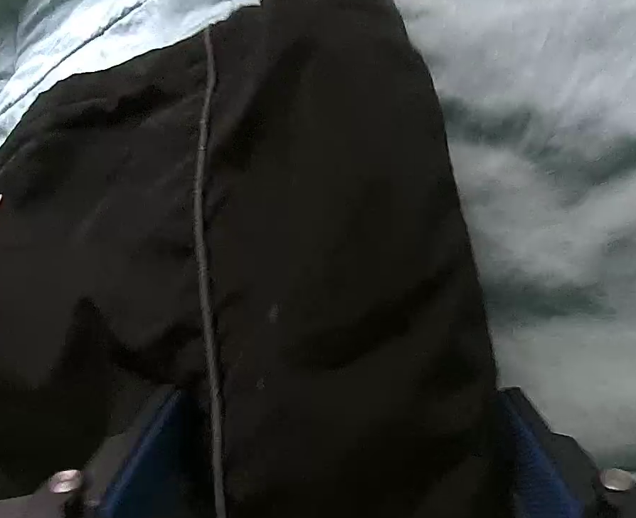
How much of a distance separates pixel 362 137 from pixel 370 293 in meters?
0.042

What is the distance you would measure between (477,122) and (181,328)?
113 millimetres

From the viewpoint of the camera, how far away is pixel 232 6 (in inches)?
8.66

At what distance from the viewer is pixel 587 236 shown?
0.111 m

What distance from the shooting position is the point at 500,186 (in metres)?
0.128

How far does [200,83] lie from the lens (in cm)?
15.9

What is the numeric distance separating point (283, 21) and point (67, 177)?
11.1cm

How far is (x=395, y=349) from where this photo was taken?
99 millimetres

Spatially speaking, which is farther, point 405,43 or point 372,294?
point 405,43

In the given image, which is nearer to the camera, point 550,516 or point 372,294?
point 550,516

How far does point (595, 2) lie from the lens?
10.8 centimetres

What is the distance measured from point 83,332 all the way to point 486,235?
13.6 centimetres

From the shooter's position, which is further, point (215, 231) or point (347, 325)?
point (215, 231)

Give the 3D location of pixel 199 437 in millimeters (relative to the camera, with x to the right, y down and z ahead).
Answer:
(-31, 46, 105)

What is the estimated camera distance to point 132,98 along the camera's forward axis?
0.545 ft

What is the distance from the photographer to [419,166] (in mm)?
114

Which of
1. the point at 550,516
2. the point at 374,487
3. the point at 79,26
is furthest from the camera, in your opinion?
the point at 79,26

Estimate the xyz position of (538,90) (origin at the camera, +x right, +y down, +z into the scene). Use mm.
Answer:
(70, -55, 121)

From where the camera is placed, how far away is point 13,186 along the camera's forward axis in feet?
0.532

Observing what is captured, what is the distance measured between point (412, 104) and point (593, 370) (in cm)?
9.4

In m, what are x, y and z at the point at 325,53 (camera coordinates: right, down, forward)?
(0.002, -0.060, 0.118)

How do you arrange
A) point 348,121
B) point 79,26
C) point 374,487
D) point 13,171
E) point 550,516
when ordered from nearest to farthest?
point 550,516, point 374,487, point 348,121, point 13,171, point 79,26

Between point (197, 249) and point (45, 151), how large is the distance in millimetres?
108
